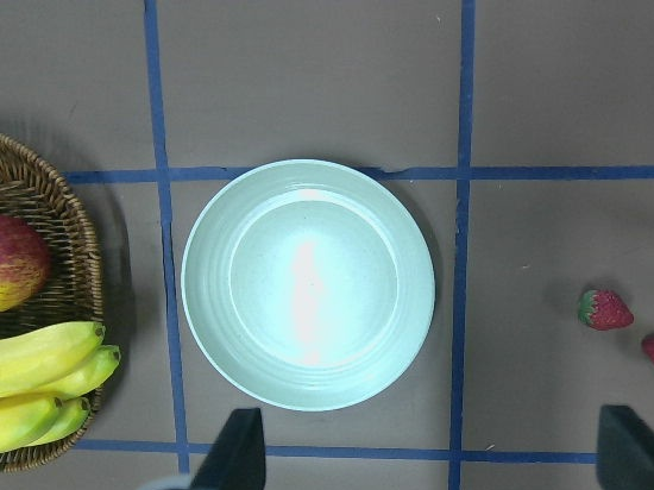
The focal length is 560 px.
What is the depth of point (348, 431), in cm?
47.2
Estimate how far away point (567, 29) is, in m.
0.40
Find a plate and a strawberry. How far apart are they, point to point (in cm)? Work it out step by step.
Plate: at (307, 276), depth ~ 44.2 cm
Strawberry: at (603, 309), depth ~ 41.4 cm
Difference in the image plane ~ 22.6 cm
Depth difference = 44.2 - 41.4 = 2.8 cm
Distance = sqrt(difference in the image plane**2 + depth difference**2) = sqrt(22.6**2 + 2.8**2) = 22.8 cm
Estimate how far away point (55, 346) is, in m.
0.38
